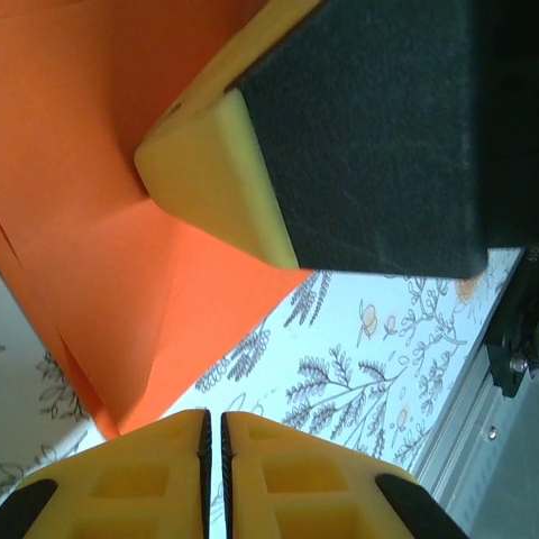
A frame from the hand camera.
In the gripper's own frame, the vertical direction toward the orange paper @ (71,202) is up.
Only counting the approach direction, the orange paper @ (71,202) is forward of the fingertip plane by 2 centimetres.
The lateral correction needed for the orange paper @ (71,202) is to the left.
